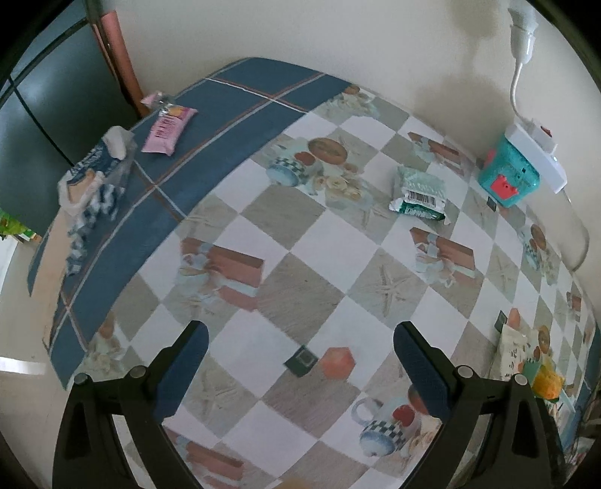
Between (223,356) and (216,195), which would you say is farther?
(216,195)

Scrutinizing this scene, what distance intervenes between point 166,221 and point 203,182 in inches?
2.48

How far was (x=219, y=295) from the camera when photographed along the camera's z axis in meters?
0.20

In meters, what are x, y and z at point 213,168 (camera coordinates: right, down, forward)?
(-0.106, -0.110, 0.254)

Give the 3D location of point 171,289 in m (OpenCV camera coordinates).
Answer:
(-0.128, 0.031, 0.204)

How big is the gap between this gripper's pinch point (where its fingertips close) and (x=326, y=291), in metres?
0.08

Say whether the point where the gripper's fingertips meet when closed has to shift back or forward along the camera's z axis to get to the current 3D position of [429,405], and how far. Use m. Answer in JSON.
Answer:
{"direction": "back", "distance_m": 0.066}

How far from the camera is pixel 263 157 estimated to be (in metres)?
0.26

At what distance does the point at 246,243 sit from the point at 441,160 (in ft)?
0.97

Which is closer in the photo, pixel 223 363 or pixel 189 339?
pixel 189 339

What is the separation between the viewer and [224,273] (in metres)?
0.21

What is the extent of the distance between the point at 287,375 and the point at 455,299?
187 mm

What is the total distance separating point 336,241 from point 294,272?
52mm

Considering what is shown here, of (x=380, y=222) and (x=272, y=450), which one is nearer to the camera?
(x=272, y=450)

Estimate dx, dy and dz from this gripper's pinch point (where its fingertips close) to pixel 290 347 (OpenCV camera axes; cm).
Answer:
(-0.8, 4.2, 6.0)

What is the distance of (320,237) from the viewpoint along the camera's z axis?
0.739ft

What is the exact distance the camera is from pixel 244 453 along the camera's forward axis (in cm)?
15.3

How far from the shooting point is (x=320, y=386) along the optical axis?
0.587 feet

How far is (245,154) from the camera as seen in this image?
0.859 feet

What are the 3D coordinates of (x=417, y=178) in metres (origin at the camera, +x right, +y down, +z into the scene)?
(0.132, -0.089, 0.223)

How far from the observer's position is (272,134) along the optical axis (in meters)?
0.28

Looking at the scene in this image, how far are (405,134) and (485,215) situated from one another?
0.17 m

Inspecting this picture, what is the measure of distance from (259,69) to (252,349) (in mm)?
501

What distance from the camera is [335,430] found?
0.16 meters

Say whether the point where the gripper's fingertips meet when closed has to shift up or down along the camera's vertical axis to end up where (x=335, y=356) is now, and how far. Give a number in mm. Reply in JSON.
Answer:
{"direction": "down", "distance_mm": 51}

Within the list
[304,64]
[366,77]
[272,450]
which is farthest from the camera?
[304,64]

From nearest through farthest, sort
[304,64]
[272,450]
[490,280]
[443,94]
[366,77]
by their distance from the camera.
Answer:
[272,450], [490,280], [443,94], [366,77], [304,64]
